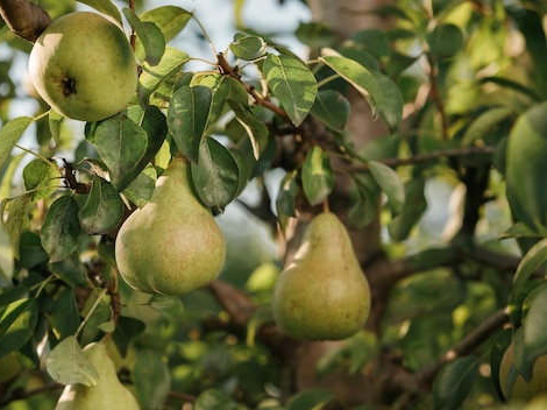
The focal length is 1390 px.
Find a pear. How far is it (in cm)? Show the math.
Pixel: (170, 239)
Edges: (160, 292), (185, 161)
Apparent size = sqrt((185 - 160)^2 + (292 - 161)^2) = 133 px
True size ≈ 9.2 cm
Depth = focal length * true size / apparent size = 1390 * 9.2 / 133 = 96.2 cm
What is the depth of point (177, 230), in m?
0.952
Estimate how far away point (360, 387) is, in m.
1.411
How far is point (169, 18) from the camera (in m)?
1.020
